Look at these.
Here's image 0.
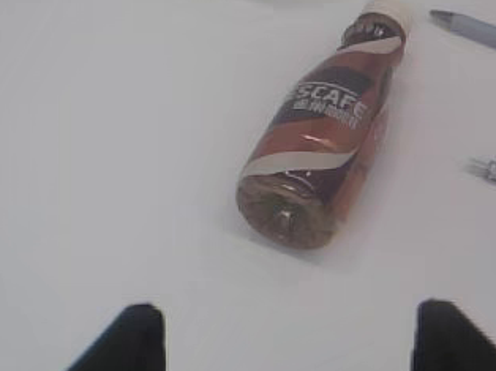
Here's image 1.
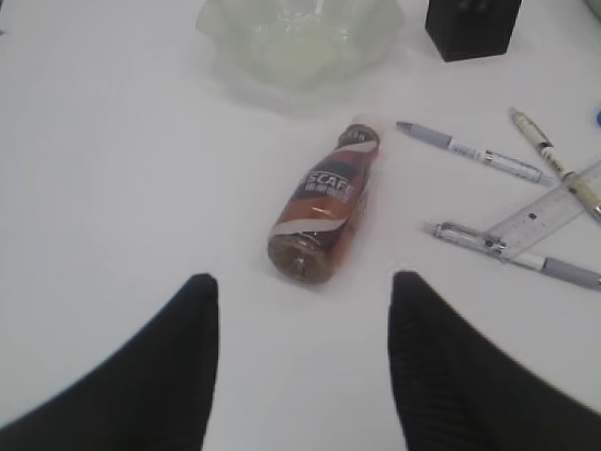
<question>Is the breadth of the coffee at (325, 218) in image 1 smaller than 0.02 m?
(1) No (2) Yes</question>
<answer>1</answer>
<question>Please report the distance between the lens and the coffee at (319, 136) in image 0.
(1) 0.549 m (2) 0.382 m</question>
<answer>2</answer>
